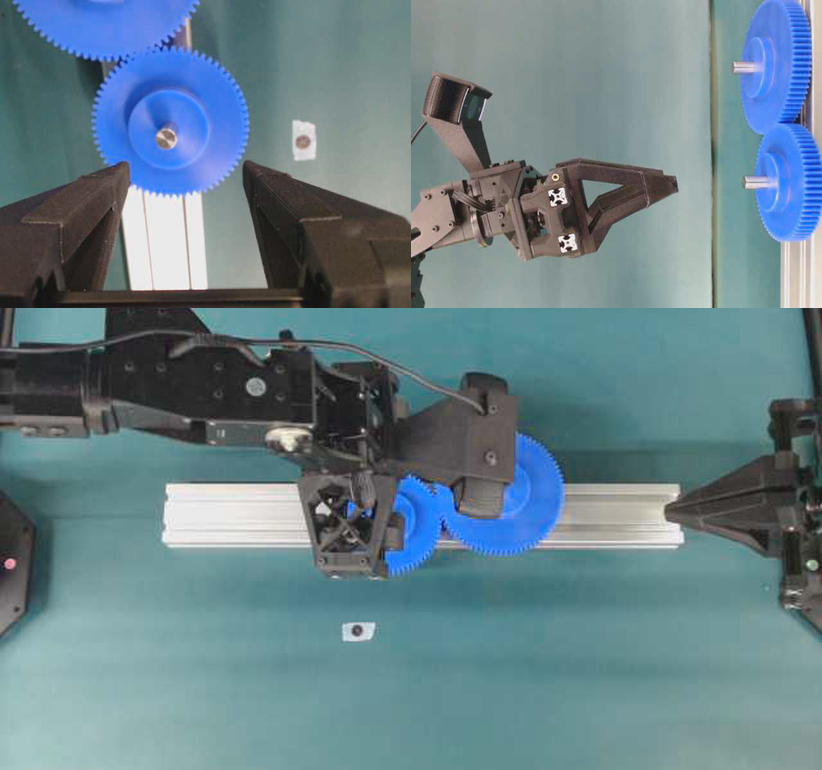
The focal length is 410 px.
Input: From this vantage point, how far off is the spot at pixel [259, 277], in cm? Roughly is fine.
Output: 36
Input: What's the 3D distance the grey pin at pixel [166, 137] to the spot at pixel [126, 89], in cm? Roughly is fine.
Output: 5
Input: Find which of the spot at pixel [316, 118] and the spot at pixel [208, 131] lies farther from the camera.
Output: spot at pixel [316, 118]
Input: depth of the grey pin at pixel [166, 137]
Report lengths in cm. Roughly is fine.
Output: 24
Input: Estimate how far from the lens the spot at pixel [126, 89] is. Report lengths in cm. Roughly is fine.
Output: 26
